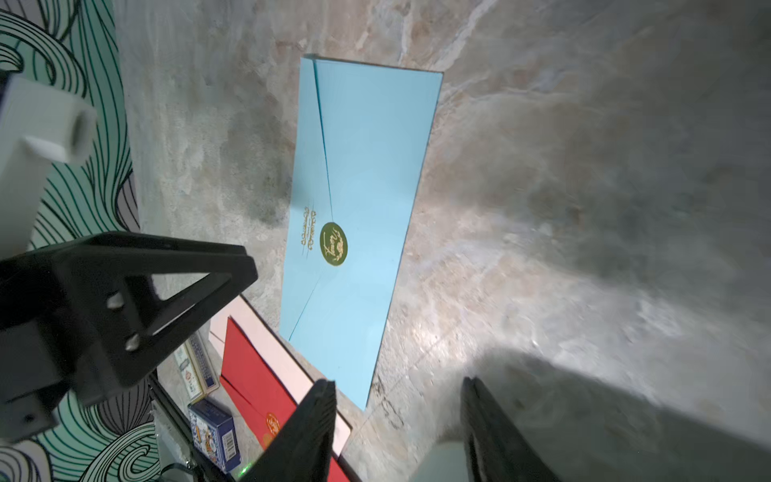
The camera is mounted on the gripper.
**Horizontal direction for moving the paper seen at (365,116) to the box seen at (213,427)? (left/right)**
left

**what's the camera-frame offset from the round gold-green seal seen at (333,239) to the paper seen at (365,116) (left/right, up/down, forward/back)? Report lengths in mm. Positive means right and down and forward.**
(+27, -71, -31)

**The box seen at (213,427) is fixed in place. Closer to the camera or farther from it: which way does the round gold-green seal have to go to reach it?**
farther

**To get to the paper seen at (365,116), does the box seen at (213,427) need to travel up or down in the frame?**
up

